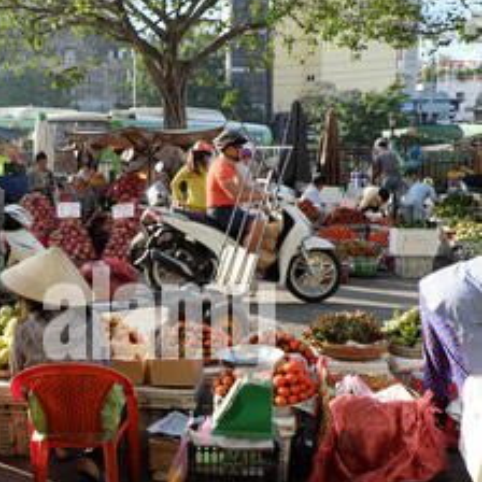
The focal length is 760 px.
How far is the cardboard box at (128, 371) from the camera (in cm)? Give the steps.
Edges: (110, 364), (144, 364)
Physical size: about 22.2 cm
Size in the image = 144 - 110 = 34 px
Depth = focal length * physical size / size in the image = 760 * 22.2 / 34 = 496.2 cm
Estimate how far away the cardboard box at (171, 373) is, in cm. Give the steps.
Edges: (145, 372), (201, 374)
Physical size: about 36.2 cm
Size in the image = sqrt((201 - 145)^2 + (374 - 372)^2) = 56 px
Depth = focal length * physical size / size in the image = 760 * 36.2 / 56 = 491.3 cm
